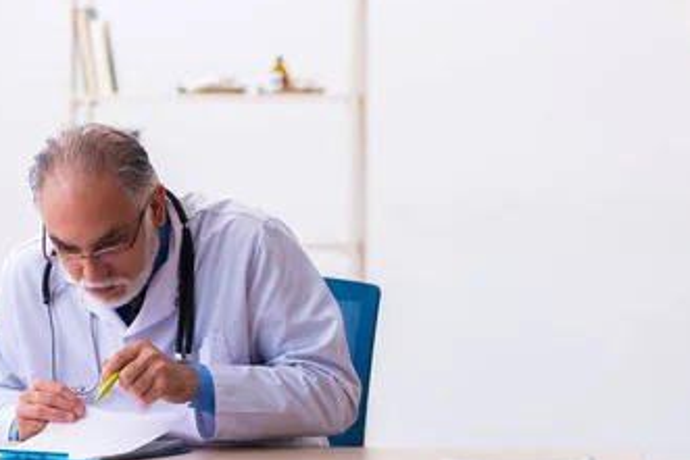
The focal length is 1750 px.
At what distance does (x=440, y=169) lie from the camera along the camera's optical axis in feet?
21.0

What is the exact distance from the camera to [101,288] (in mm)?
2718

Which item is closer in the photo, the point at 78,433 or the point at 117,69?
the point at 78,433

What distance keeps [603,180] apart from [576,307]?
1.54ft

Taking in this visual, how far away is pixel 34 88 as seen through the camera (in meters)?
6.50

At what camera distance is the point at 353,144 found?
5908 millimetres

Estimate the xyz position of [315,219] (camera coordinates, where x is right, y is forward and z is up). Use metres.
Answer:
(-0.11, 6.40, 0.04)

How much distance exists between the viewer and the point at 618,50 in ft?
20.8

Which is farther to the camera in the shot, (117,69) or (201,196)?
(117,69)

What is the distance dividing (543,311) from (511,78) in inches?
33.6

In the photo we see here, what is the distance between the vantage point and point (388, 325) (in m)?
6.42

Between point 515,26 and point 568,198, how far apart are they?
654 millimetres

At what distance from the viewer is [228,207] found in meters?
2.92

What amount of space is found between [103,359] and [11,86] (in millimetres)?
3834

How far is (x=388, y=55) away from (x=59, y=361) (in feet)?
12.0

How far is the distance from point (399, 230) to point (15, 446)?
3915 mm

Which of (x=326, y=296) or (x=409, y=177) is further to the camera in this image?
(x=409, y=177)

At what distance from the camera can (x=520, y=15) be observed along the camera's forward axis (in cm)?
636

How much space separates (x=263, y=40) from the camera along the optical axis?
6.39m

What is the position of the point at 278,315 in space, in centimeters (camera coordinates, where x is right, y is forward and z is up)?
(-11, 283, -14)

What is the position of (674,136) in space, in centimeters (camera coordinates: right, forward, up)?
(118, 635, 34)
